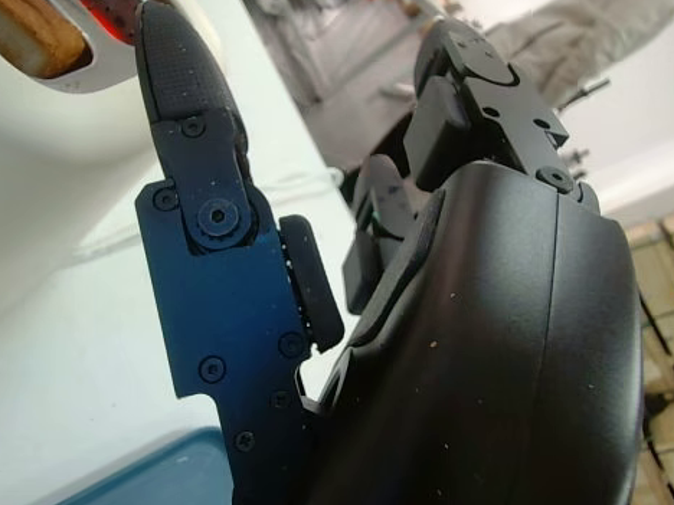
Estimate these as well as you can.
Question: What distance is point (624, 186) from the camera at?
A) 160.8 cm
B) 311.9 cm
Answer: B

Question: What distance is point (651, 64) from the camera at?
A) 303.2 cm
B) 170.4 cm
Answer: A

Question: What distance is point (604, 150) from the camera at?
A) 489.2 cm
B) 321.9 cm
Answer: B

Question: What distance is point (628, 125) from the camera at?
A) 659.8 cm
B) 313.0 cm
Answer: B

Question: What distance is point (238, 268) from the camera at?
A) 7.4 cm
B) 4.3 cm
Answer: A

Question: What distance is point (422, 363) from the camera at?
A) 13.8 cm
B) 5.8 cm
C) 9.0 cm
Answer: B

